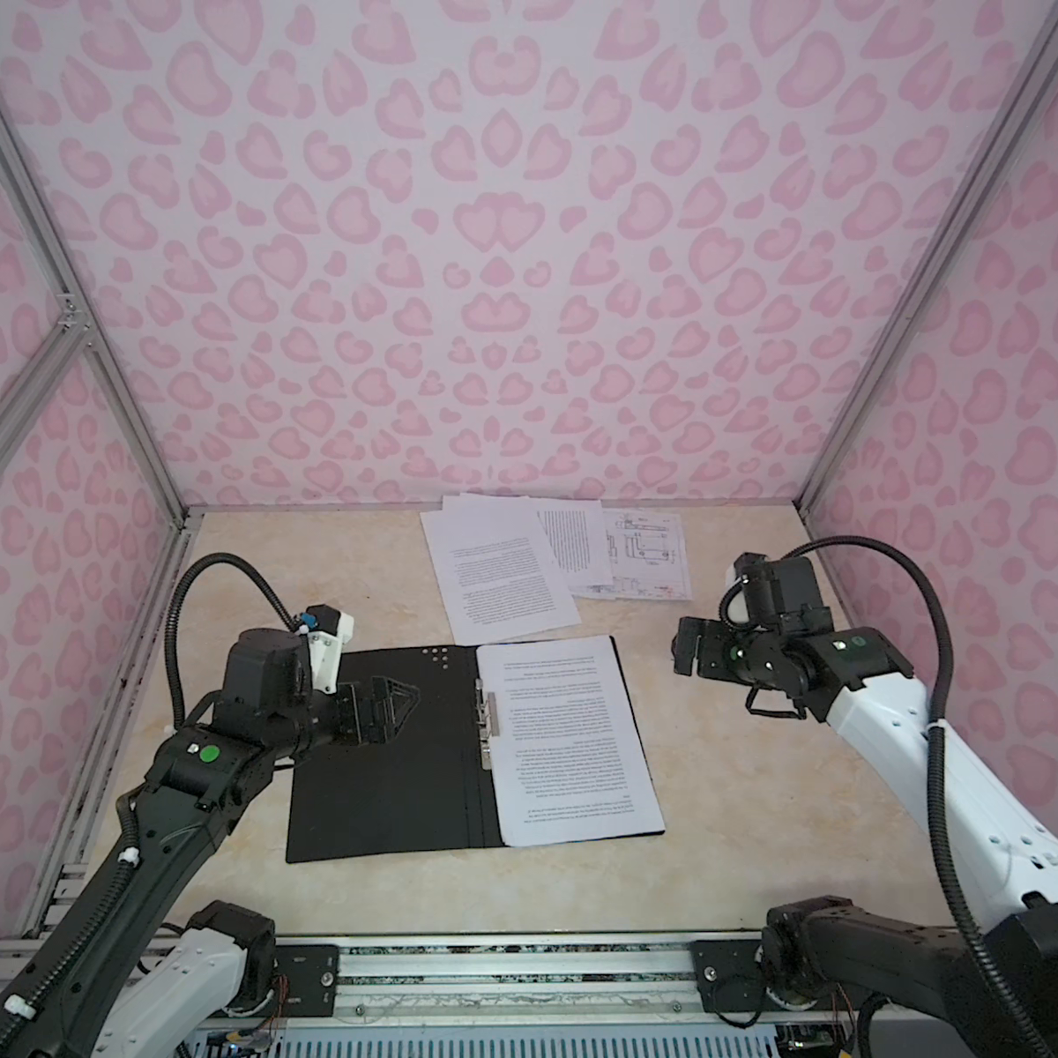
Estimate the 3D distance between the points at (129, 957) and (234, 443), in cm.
87.4
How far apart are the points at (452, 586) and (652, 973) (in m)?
0.61
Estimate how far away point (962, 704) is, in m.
0.90
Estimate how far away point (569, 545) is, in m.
1.17
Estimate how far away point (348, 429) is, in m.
1.14
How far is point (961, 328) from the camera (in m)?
0.90
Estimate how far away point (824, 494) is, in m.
1.22
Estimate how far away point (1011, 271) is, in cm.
81.2
